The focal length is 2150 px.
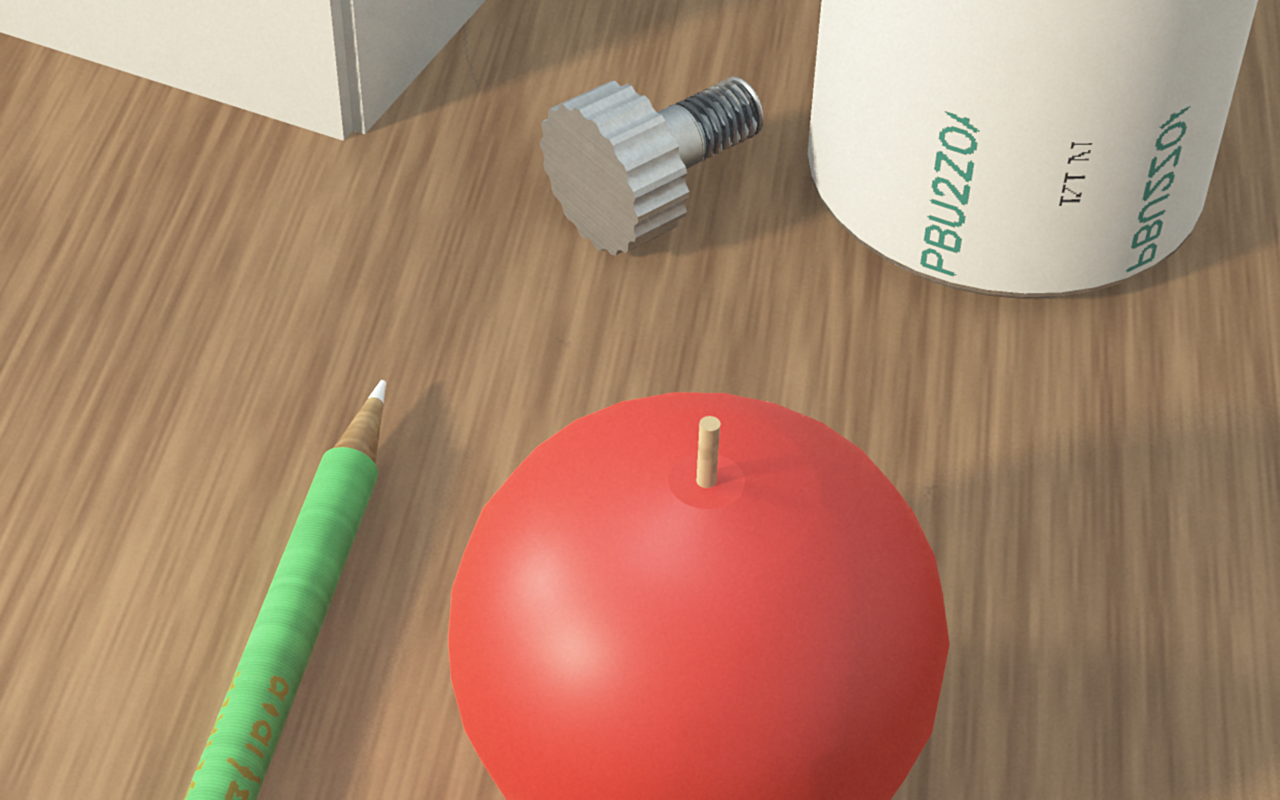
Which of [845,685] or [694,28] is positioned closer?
[845,685]

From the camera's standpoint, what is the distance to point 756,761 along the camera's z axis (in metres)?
0.26

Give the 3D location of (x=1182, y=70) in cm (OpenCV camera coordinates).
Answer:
(8.8, -5.4, 35.0)

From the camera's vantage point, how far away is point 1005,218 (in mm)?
366

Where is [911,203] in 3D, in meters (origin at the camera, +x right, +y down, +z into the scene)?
(0.047, -0.034, 0.372)

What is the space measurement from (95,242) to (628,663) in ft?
0.57

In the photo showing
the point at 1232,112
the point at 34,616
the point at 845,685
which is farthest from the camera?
the point at 1232,112

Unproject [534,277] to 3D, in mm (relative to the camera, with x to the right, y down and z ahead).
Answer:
(-19, -22, 385)

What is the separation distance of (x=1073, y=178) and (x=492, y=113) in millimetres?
119

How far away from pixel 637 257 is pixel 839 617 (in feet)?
0.46

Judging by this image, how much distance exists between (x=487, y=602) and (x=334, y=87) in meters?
0.16

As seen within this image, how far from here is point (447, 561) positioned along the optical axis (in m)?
0.34

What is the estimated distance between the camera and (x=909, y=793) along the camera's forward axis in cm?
30.9

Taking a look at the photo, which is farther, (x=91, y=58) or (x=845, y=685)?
(x=91, y=58)

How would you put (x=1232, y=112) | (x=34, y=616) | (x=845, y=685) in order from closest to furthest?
(x=845, y=685) → (x=34, y=616) → (x=1232, y=112)

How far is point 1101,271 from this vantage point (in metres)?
0.38

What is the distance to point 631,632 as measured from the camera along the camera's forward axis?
0.26m

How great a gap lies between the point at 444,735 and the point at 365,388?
0.07m

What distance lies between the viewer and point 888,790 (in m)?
0.28

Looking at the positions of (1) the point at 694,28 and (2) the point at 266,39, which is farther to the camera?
(1) the point at 694,28

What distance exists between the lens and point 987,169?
360 mm

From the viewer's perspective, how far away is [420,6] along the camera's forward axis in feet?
1.37
